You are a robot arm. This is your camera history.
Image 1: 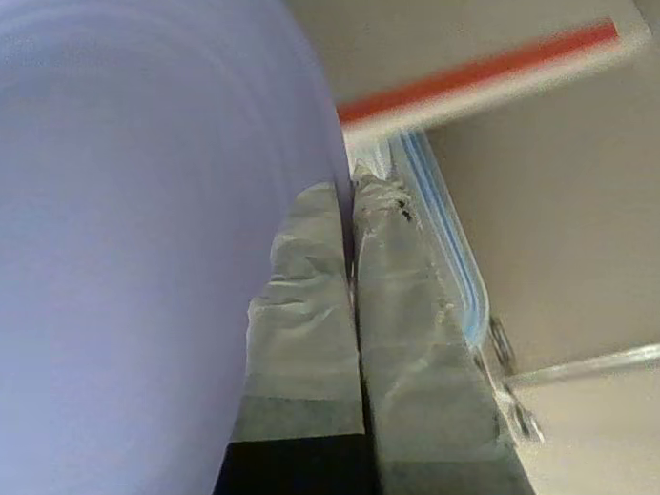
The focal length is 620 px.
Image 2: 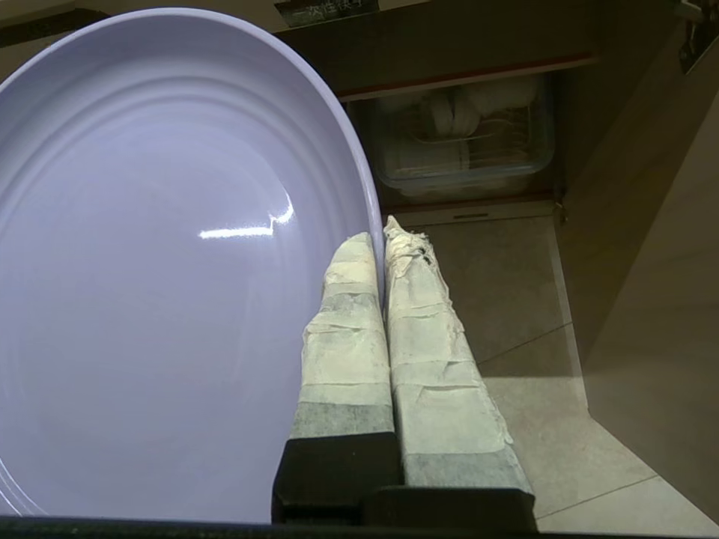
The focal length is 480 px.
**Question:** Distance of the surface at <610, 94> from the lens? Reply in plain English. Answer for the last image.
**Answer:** About 21.8 inches from the camera.

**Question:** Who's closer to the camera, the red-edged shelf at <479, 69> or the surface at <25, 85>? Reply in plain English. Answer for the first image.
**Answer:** The surface at <25, 85> is in front.

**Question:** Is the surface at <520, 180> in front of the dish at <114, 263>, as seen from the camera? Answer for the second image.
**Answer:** No.

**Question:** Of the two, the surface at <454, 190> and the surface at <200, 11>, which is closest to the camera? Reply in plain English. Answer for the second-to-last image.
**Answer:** The surface at <200, 11>, I think.

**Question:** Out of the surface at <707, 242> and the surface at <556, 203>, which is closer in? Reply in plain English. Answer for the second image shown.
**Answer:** The surface at <707, 242> is closer.

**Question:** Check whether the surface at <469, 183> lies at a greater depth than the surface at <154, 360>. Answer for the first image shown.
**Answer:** Yes.

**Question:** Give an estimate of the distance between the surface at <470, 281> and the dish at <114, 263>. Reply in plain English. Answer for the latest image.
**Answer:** That's roughly 38.2 inches.

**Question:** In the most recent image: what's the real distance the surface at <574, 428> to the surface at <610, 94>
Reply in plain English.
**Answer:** Best guess: 27.4 inches.

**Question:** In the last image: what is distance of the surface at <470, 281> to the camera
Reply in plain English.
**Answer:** The surface at <470, 281> sits about 42.6 inches away.

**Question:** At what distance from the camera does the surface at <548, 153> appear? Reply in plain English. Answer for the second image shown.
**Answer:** Estimated at 30.6 inches.

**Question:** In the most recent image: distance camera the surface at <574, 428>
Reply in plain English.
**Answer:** The camera is 38.9 inches from the surface at <574, 428>.

